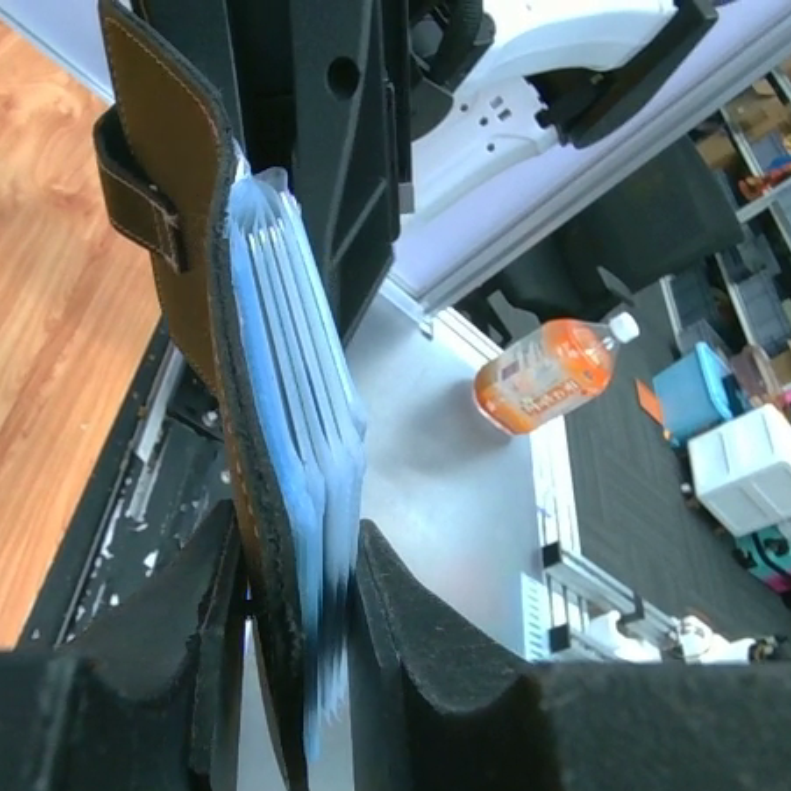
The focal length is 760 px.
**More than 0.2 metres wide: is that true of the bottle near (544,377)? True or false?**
False.

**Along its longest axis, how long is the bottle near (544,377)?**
Probably 0.204 metres.

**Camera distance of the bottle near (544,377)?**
Close to 0.902 metres.

